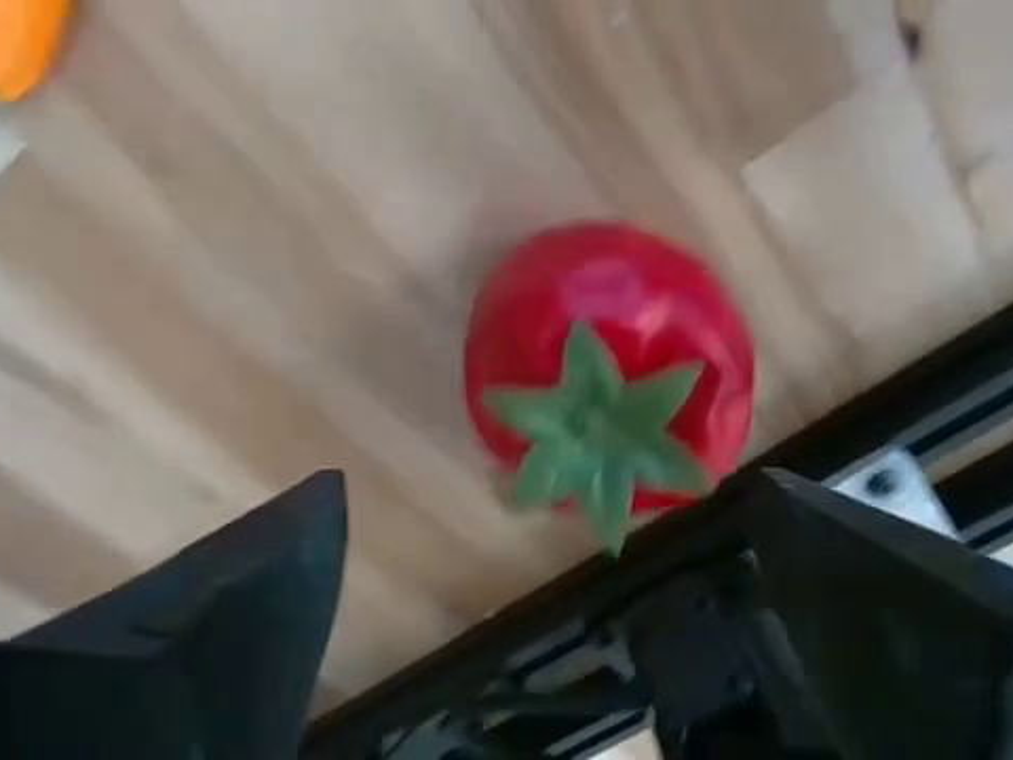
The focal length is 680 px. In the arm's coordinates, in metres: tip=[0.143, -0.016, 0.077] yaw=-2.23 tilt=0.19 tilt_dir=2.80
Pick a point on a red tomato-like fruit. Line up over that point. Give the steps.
Red tomato-like fruit: pixel (608, 381)
Going straight down, the gripper lands at: (540, 391)
Offset right in the picture: about 0.015 m
Offset up in the picture: about 0.002 m
Picture right, in the arm's axes = (cos(yaw), sin(yaw)) = (cos(-2.23), sin(-2.23)) = (-0.612, -0.790)
Picture up, in the arm's axes = (-sin(yaw), cos(yaw)) = (0.790, -0.612)
Move = offset right * picture right + offset up * picture up = 0.015 * (-0.612, -0.790) + 0.002 * (0.790, -0.612) = (-0.008, -0.013) m
New position = tip + move = (0.143, -0.016) + (-0.008, -0.013) = (0.135, -0.029) m
Length of the move = sqrt((-0.008)^2 + (-0.013)^2) = 0.015 m
Lined up already (within 0.02 m)? 0.015 < 0.02, so yes
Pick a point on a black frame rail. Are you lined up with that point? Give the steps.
Black frame rail: pixel (948, 402)
Going straight down, the gripper lands at: (540, 391)
Offset right in the picture: about 0.127 m
Offset up in the picture: about -0.035 m
Picture right, in the arm's axes = (cos(yaw), sin(yaw)) = (cos(-2.23), sin(-2.23)) = (-0.612, -0.790)
Picture up, in the arm's axes = (-sin(yaw), cos(yaw)) = (0.790, -0.612)
Move = offset right * picture right + offset up * picture up = 0.127 * (-0.612, -0.790) + (-0.035) * (0.790, -0.612) = (-0.105, -0.079) m
New position = tip + move = (0.143, -0.016) + (-0.105, -0.079) = (0.038, -0.095) m
Length of the move = sqrt((-0.105)^2 + (-0.079)^2) = 0.131 m
Lined up (within 0.02 m)? 0.131 >= 0.02, so no
